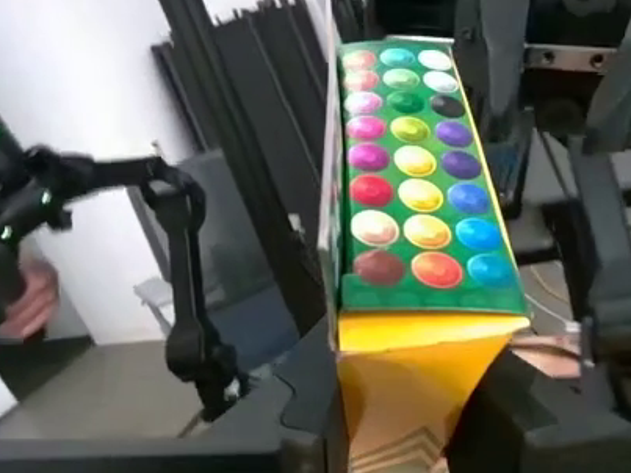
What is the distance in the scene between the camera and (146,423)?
8.163 feet

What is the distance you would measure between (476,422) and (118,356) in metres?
3.613

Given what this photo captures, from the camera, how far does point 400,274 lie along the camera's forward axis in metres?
0.067

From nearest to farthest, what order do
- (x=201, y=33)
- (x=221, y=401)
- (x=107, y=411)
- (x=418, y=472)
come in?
(x=418, y=472) < (x=201, y=33) < (x=221, y=401) < (x=107, y=411)

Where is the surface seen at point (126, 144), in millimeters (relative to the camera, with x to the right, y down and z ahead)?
(-1088, -529, 3004)

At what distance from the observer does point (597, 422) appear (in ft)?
0.192

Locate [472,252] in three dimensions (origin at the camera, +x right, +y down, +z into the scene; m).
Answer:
(0.022, 0.002, 0.069)

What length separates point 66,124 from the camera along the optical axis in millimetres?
3062

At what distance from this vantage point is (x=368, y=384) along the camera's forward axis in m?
0.070

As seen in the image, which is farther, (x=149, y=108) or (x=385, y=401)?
(x=149, y=108)

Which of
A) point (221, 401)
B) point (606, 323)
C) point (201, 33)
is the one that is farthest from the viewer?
point (221, 401)

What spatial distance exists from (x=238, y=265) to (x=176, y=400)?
38.36 inches

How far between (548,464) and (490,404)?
0.048 ft

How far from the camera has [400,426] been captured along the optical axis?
3.16 inches

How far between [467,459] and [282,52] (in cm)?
312.9

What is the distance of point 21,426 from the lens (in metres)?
2.944

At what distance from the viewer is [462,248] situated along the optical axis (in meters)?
0.070

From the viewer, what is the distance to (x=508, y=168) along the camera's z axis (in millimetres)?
1128

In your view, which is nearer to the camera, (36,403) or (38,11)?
(38,11)

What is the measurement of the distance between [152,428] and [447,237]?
266.0 cm

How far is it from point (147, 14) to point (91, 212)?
47.77 inches

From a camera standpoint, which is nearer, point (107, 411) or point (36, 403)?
point (107, 411)

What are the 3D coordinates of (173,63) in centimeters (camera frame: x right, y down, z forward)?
(-79.3, -97.1, 290.6)
